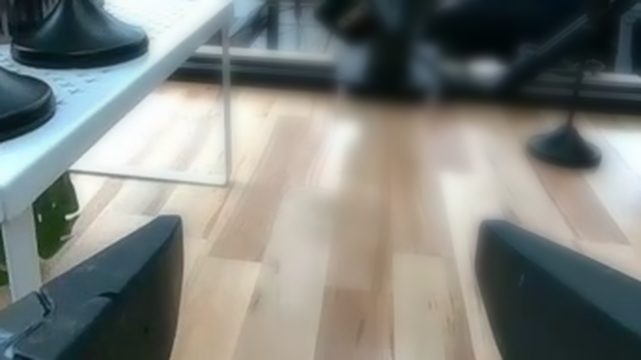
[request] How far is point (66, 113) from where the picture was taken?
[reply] 9.6 in
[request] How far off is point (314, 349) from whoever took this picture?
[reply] 14.1 in
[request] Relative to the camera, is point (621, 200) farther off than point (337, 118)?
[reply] no
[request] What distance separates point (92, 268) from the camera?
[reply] 3.2 in
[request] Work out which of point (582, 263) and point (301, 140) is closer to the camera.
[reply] point (582, 263)
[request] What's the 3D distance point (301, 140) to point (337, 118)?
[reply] 3.1 in
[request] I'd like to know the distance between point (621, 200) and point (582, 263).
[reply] 20.2 in
